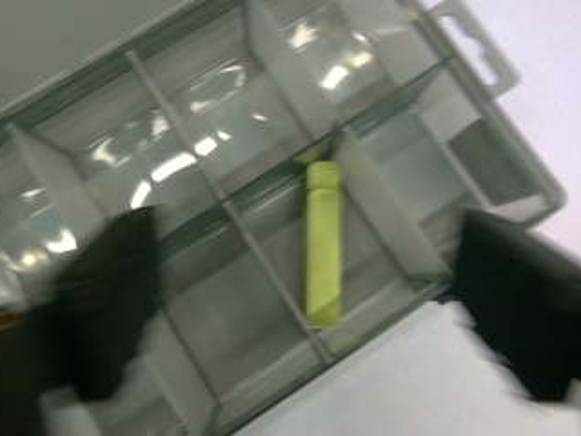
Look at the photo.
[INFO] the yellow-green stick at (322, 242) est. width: 1.4 cm.
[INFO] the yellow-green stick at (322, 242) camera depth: 15.8 cm.
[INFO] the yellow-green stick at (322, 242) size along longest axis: 6.8 cm.
